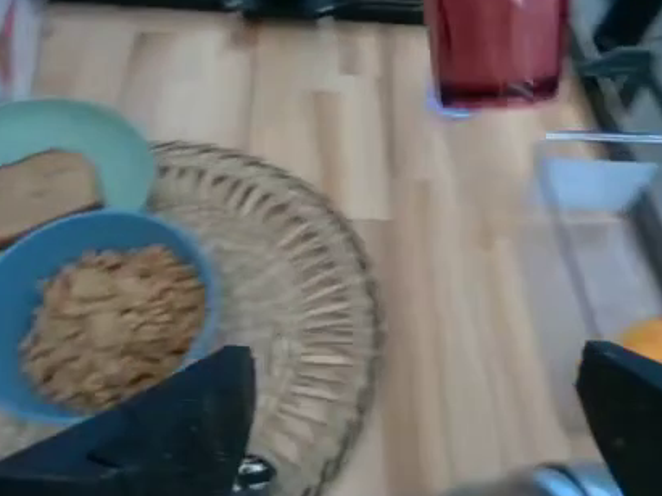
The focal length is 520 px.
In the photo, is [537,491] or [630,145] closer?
[537,491]

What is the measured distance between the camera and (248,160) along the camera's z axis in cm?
50.6

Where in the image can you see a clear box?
[637,214]

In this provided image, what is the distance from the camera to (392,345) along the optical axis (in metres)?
0.42

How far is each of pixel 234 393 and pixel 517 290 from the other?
408mm

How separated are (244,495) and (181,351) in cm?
10.2

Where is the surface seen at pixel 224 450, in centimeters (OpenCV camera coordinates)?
(-1.8, 3.4, 8.8)

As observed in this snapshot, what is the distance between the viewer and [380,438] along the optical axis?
379mm

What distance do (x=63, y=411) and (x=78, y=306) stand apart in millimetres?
68

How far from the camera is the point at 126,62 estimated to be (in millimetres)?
593

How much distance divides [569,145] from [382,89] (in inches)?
9.04

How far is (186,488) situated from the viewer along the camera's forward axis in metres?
0.07

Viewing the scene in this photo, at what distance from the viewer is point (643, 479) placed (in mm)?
80

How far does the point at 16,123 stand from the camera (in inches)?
19.50

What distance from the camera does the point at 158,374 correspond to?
1.180 ft

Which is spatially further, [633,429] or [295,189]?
[295,189]

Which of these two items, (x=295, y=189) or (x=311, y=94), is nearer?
(x=295, y=189)

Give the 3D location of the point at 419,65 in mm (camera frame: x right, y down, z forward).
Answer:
(106, -216, 622)
